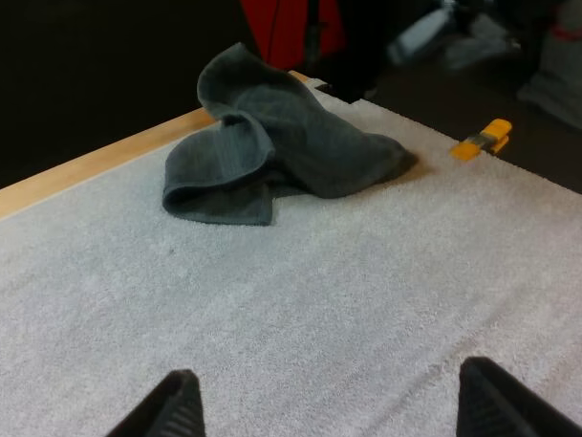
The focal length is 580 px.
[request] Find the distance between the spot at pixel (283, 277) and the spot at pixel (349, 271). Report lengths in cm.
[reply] The spot at pixel (349, 271) lies at a distance from the spot at pixel (283, 277) of about 6.0 cm.
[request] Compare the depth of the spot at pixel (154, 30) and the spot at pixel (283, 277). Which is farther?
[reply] Of the spot at pixel (154, 30) and the spot at pixel (283, 277), the more distant from the viewpoint is the spot at pixel (154, 30).
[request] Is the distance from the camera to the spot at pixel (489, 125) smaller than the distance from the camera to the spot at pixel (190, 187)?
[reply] no
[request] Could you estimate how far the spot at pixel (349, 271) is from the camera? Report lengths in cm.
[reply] Judging by eye, the spot at pixel (349, 271) is 52.2 cm from the camera.
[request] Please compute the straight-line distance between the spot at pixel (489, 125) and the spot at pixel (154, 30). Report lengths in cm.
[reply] In the real scene, the spot at pixel (489, 125) and the spot at pixel (154, 30) are separated by 50.7 cm, point to point.
